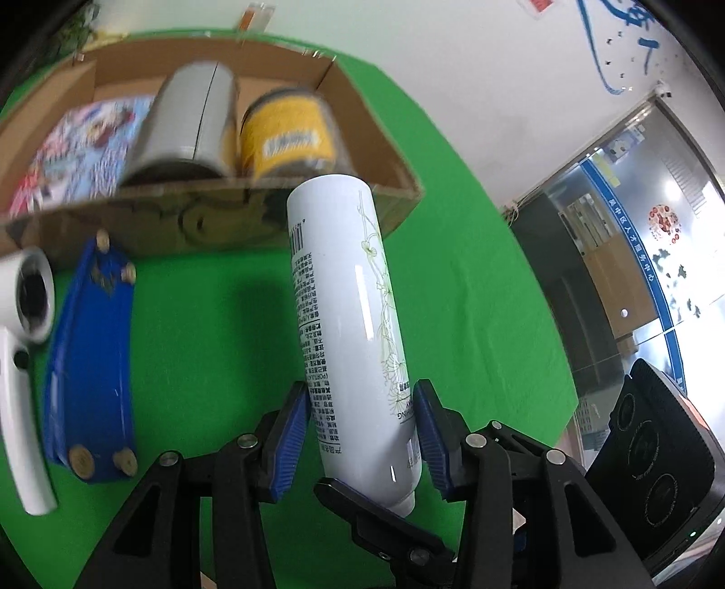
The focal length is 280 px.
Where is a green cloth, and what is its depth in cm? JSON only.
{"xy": [215, 348], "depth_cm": 15.8}
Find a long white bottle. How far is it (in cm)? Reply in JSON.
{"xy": [356, 373], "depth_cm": 10.3}
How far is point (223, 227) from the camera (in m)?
0.155
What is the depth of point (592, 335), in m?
1.882
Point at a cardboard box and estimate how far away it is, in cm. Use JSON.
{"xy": [260, 224], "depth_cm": 16.5}
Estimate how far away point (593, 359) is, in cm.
187.1
